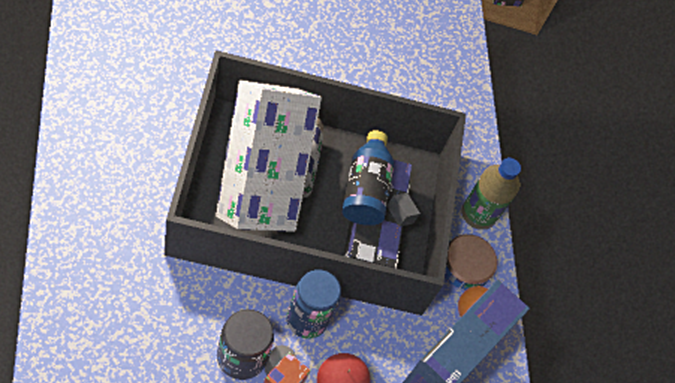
Taking depth into account, what's the distance between the box near (267,157) and the spot at (258,147) (metres)?
=> 0.02 metres
i need the depth for the can near (470,262)
Report lengths in metres.
=> 1.54 metres
is the box near (267,157) further away than 0.9 metres from cam
=> yes
Depth to the bottle near (368,181), please. Report lengths in metres.
=> 1.45 metres
Say the depth of the spot at (318,165). Report lengths in metres.
=> 1.61 metres
